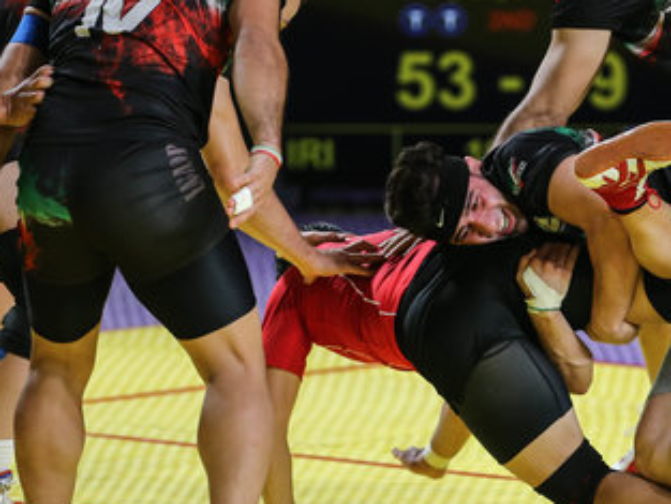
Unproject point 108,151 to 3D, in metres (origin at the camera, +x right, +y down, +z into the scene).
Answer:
(-0.47, -0.21, 9.55)

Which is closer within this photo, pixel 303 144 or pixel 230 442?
pixel 230 442

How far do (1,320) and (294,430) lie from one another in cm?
264

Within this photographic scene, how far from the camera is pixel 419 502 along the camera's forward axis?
40.7 ft

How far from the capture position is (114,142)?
31.4 feet

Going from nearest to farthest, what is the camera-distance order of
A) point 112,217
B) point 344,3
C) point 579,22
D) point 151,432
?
point 112,217, point 579,22, point 151,432, point 344,3

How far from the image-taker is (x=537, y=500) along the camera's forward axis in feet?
41.0

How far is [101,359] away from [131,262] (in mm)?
7325

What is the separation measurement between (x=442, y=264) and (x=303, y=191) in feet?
41.2

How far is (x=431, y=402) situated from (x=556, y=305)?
181 inches

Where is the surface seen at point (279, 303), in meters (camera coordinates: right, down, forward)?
(-0.14, 0.13, 11.74)

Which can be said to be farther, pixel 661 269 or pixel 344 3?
pixel 344 3

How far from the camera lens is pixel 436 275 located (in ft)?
36.4

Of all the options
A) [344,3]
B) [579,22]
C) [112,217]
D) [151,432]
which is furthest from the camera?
[344,3]

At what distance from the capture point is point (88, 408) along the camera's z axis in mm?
14986

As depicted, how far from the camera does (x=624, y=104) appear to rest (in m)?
22.6

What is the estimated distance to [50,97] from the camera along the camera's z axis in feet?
32.0

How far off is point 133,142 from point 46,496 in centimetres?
83

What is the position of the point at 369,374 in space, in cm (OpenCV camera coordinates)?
(12, 43, 1632)

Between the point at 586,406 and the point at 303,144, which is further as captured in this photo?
the point at 303,144

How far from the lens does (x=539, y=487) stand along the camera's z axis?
1066 centimetres

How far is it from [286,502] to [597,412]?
3644 mm

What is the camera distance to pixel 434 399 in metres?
15.5
